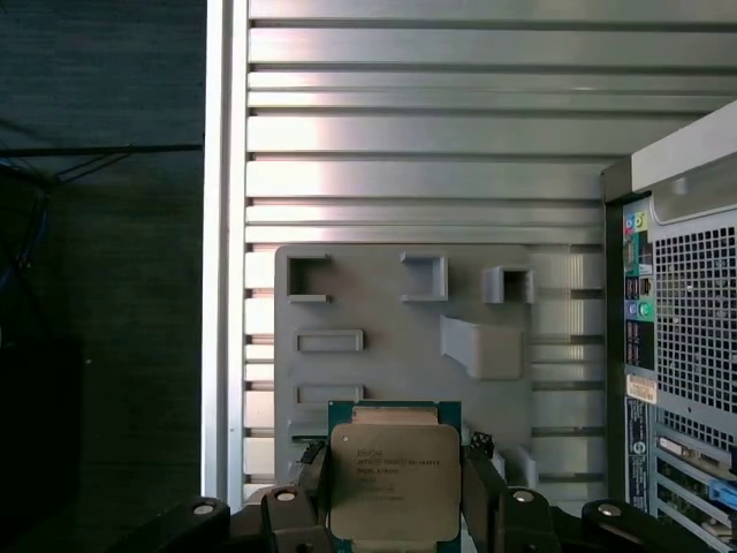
Query: What is the direct line distance between the cpu located at (395,482) and pixel (320,108)?
a. 68.5cm
b. 33.6cm
Result: b. 33.6cm
Query: What is the direct line distance between the computer case located at (691,335) and pixel (439,157)?
a. 35.8cm
b. 23.3cm
Result: b. 23.3cm
Query: What is the direct line distance between the grey fixture located at (403,335) and the slatted table located at (427,138)?
a. 33.4cm
b. 17.2cm
Result: b. 17.2cm
Query: What is the direct line distance between pixel (272,54) and pixel (28,97)?
a. 84.5cm
b. 124.8cm
c. 184.4cm
Result: b. 124.8cm
